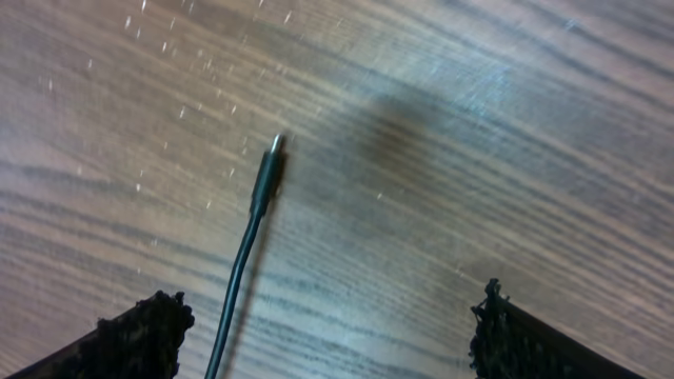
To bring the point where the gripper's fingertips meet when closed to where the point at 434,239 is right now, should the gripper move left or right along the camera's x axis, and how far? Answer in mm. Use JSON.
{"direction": "right", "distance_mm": 40}

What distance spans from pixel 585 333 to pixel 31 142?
262 millimetres

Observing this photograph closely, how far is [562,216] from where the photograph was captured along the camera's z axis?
12.6 centimetres

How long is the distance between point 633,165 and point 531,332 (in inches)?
3.45

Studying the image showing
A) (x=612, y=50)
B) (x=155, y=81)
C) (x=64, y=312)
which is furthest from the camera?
(x=64, y=312)

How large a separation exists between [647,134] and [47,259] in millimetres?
270

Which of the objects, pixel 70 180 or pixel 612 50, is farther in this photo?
pixel 70 180

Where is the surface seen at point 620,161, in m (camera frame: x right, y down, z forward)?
(0.102, -0.009, 0.120)

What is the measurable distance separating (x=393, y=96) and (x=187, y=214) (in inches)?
4.11

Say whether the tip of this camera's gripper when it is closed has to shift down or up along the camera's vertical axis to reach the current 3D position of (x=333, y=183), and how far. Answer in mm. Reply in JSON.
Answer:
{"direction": "up", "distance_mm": 37}

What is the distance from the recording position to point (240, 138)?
0.146 m

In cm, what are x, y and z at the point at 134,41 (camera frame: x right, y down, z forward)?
(-8.8, -6.5, 15.0)

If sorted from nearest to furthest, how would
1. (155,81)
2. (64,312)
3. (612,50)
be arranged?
(612,50)
(155,81)
(64,312)

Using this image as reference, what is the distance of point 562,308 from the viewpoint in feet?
0.429

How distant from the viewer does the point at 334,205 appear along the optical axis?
142 millimetres

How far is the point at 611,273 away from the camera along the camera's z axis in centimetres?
12.6

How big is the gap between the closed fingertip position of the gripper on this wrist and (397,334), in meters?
0.063

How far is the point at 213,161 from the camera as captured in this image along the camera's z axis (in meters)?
0.150

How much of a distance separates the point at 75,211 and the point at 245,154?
9.7cm

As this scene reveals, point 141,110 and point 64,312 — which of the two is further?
point 64,312

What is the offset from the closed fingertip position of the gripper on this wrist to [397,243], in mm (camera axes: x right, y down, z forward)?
(26, -12, 45)

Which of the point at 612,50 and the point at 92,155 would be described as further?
the point at 92,155

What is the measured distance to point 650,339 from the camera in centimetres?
12.6

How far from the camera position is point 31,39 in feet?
0.524

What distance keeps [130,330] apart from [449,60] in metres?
0.127

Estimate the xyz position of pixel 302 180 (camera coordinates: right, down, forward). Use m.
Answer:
(-0.013, -0.003, 0.144)

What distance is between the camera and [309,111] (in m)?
0.139
